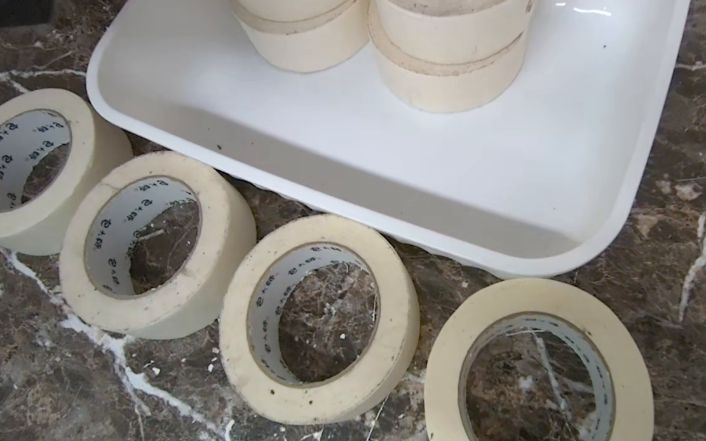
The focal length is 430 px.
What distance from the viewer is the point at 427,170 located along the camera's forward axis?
305 millimetres

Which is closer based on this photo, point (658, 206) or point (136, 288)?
point (658, 206)

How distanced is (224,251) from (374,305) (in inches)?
3.92

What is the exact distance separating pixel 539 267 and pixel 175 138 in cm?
22.1

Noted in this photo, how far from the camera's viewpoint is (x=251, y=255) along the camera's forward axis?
28.2cm

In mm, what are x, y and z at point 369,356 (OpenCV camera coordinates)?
(11, 70, 235)

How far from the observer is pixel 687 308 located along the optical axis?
8.71 inches

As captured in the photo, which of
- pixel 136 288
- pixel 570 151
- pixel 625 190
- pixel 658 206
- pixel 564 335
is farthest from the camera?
pixel 136 288

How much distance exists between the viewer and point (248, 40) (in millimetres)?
401

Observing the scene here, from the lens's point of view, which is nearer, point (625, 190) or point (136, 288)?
point (625, 190)

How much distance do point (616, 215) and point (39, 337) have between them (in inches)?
15.32

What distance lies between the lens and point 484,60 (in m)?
0.28

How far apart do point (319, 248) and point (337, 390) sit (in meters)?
0.08

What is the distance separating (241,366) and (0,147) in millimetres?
277

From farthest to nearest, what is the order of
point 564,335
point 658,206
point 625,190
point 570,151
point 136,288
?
point 136,288 → point 570,151 → point 658,206 → point 564,335 → point 625,190

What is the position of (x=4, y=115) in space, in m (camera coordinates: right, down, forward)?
(-0.257, -0.073, 0.393)

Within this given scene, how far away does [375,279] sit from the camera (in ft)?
0.82

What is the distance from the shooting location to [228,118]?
376 mm

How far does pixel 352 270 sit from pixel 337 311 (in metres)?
0.03

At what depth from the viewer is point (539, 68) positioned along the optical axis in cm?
31.0

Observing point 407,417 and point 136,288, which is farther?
point 136,288

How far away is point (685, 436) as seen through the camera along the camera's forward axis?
7.83 inches

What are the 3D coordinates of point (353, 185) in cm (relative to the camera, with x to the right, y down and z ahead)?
(0.4, -2.3, 31.8)
